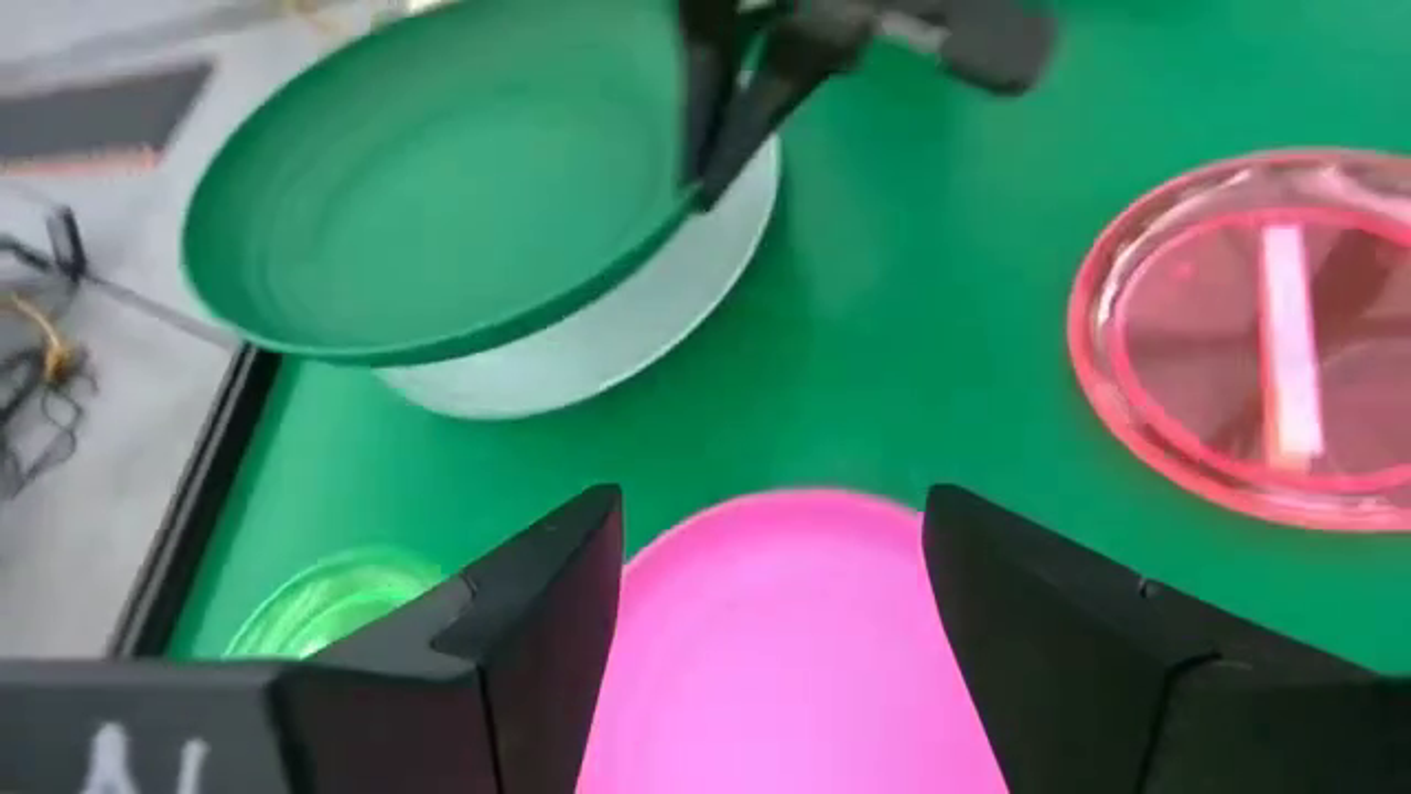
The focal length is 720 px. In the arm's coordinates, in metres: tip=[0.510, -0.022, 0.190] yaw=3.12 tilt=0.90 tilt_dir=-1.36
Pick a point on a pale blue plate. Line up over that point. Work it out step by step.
Pale blue plate: at (660, 298)
Where the gripper would land: (877, 688)
Error right in the image: about -0.080 m
Error up in the image: about 0.173 m
Image right, in the arm's axes = (cos(yaw), sin(yaw)) = (cos(3.12), sin(3.12)) = (-1.000, 0.022)
Image up, in the arm's axes = (-sin(yaw), cos(yaw)) = (-0.022, -1.000)
Move = error right * image right + error up * image up = -0.080 * (-1.000, 0.022) + 0.173 * (-0.022, -1.000) = (0.076, -0.175) m
New position = tip + move = (0.510, -0.022) + (0.076, -0.175) = (0.586, -0.197) m
Length of the move = sqrt(0.076^2 + (-0.175)^2) = 0.191 m
Lined up before moving (within 0.02 m)? 0.191 >= 0.02, so no
